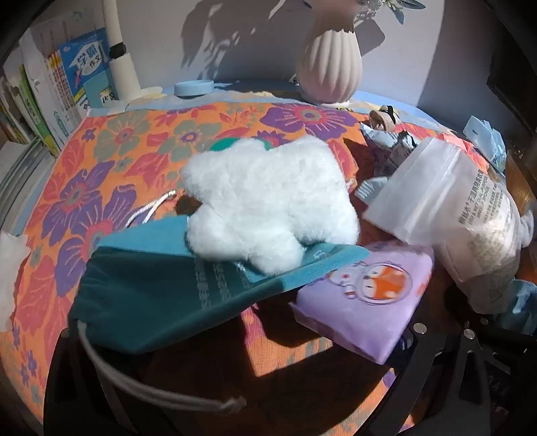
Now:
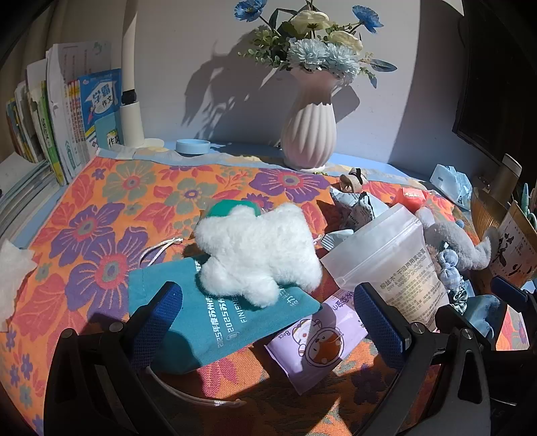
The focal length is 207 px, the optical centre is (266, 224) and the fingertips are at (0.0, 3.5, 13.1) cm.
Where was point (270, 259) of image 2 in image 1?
[289, 204]
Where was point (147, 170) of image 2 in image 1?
[141, 120]
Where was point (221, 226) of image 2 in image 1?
[217, 160]
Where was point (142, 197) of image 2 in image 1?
[134, 149]
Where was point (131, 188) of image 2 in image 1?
[123, 142]
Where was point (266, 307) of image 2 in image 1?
[285, 274]
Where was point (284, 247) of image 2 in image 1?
[309, 188]
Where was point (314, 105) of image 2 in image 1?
[334, 32]
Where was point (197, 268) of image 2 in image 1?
[188, 225]
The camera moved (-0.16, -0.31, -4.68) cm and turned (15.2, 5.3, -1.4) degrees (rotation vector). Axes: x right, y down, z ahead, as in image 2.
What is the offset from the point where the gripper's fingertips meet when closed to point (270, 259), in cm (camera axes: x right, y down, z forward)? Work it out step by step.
In image 1: (289, 204)
Lens distortion: small
Corrected for the turn = (289, 204) rotated by (-15.2, -5.3, 1.4) degrees = (270, 260)
Disparity in y = 260 - 259 = 1 px, too small to triangulate
Estimated depth: about 13.7 cm
Right of the camera = (x - centre x) * depth / focal length = (270 - 266) * 13.7 / 207 = 0.3 cm
Down from the camera = (y - centre y) * depth / focal length = (259 - 224) * 13.7 / 207 = 2.3 cm
From the fingertips = (right, down, depth) - fingertips = (0.3, 2.3, 13.7) - (0.0, 3.5, 13.1) = (0.3, -1.2, 0.6) cm
If I closed now, would that point be between the fingertips? maybe
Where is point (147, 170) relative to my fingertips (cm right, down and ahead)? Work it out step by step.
In image 1: (141, 120)
Lens distortion: too large to triangulate
Estimated depth: about 28.0 cm
Right of the camera: about -18.8 cm
Down from the camera: about -8.4 cm
From the fingertips = (right, down, depth) - fingertips = (-18.8, -8.4, 28.0) - (0.0, 3.5, 13.1) = (-18.8, -11.9, 14.9) cm
If I closed now, would that point be between the fingertips? no
